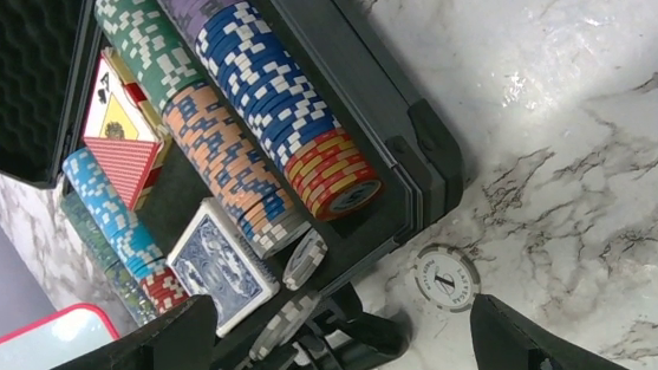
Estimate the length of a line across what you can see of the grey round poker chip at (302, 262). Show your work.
Real size ~ 3.0 cm
Opposite edges: (286, 284), (322, 237)
Size in pixels = sqrt((322 - 286)**2 + (284 - 237)**2) = 59 px
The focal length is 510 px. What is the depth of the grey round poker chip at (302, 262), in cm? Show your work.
Depth = focal length * real size / size in pixels = 510 * 3.0 / 59 = 25.9 cm
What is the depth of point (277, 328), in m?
0.222
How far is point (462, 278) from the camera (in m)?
0.270
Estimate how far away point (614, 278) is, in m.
0.222
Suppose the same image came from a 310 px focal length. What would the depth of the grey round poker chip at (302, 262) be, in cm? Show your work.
Depth = focal length * real size / size in pixels = 310 * 3.0 / 59 = 15.8 cm
